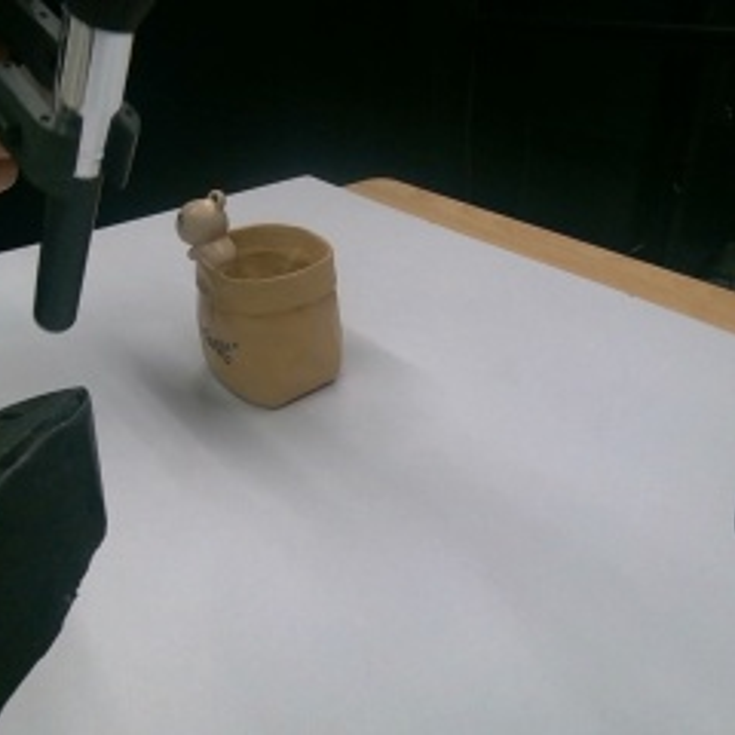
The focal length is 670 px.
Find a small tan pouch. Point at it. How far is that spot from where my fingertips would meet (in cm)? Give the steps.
Where the fingertips would meet: at (410, 406), depth ≈ 11.2 cm
Small tan pouch: at (271, 307), depth ≈ 33.1 cm
Ahead = object depth - fingertip depth = 33.1 - 11.2 = 21.9 cm
Right of the fingertips ≈ -5.2 cm
Down from the fingertips ≈ -3.6 cm
Straight-line distance = sqrt(ahead^2 + right^2 + down^2) = sqrt(21.9^2 + (-5.2)^2 + (-3.6)^2) = 22.8 cm
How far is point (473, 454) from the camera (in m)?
0.326
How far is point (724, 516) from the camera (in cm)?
28.5
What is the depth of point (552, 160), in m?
1.578
